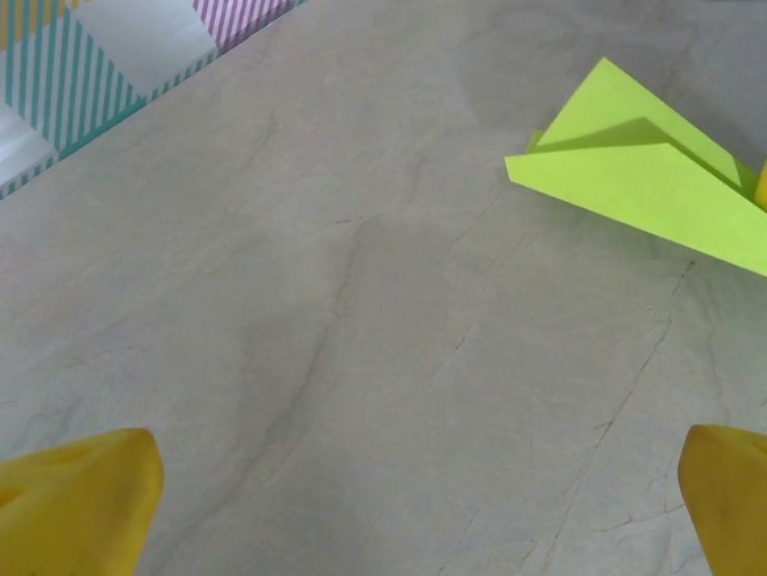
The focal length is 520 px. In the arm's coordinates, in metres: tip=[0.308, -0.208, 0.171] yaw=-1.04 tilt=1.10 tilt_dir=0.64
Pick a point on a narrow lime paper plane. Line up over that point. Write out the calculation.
Narrow lime paper plane: at (620, 154)
Going straight down, the gripper lands at: (495, 558)
Offset right in the image ≈ 0.077 m
Offset up in the image ≈ 0.149 m
Image right, in the arm's axes = (cos(yaw), sin(yaw)) = (cos(-1.04), sin(-1.04)) = (0.506, -0.862)
Image up, in the arm's axes = (-sin(yaw), cos(yaw)) = (0.862, 0.506)
Move = offset right * image right + offset up * image up = 0.077 * (0.506, -0.862) + 0.149 * (0.862, 0.506) = (0.167, 0.009) m
Goal = tip + move = (0.308, -0.208) + (0.167, 0.009) = (0.475, -0.199) m
Distance to move = sqrt(0.167^2 + 0.009^2) = 0.167 m
Lined up before moving (within 0.02 m)? 0.167 >= 0.02, so no
